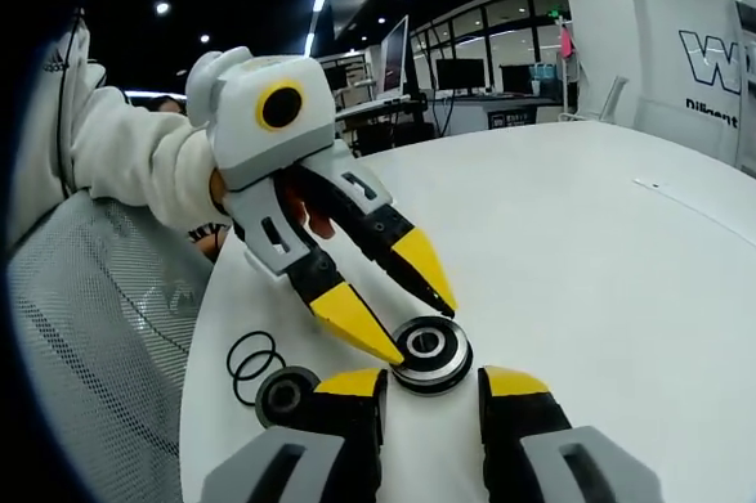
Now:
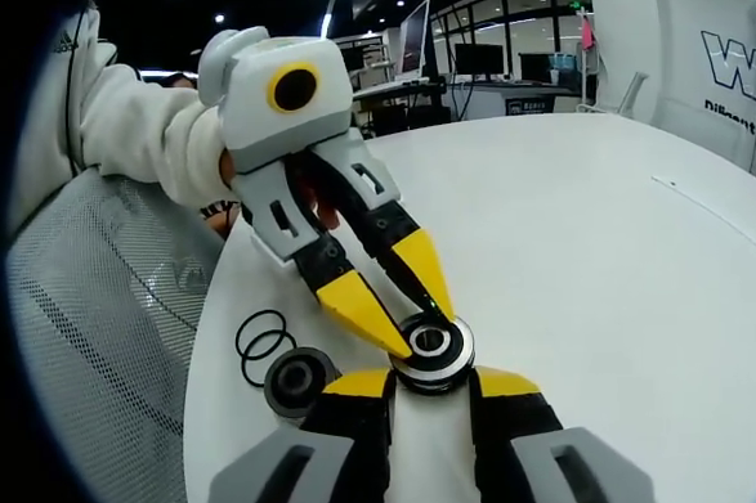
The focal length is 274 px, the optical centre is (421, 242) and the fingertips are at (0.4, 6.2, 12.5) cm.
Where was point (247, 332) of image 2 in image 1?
[238, 353]
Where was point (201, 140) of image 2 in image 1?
[190, 162]
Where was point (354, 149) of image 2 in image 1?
[343, 160]
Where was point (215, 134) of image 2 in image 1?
[204, 155]
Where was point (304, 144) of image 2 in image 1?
[293, 159]
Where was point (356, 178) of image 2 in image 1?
[348, 186]
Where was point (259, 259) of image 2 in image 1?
[249, 280]
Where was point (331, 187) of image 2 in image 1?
[324, 197]
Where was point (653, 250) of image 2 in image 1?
[640, 251]
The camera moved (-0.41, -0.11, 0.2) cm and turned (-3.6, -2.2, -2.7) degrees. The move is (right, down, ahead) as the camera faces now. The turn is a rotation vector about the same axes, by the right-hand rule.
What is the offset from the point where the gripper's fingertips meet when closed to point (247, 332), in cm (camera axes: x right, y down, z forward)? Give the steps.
Same point in image 1: (238, 353)
Lens distortion: too large to triangulate
Depth ~ 15.7 cm
Right of the camera ~ -12.3 cm
Down from the camera ~ 6.4 cm
Offset = (right, down, depth) - fingertips = (-12.3, 6.4, 15.7) - (0.4, 6.2, 12.5) = (-12.7, 0.2, 3.2) cm
If I closed now, would that point be between the fingertips? no
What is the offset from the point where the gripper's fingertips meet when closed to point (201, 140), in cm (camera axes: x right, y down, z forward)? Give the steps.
Same point in image 1: (190, 162)
Lens distortion: too large to triangulate
Depth ~ 15.2 cm
Right of the camera ~ -17.3 cm
Down from the camera ~ -8.0 cm
Offset = (right, down, depth) - fingertips = (-17.3, -8.0, 15.2) - (0.4, 6.2, 12.5) = (-17.7, -14.2, 2.7) cm
If I closed now, would that point be between the fingertips? no
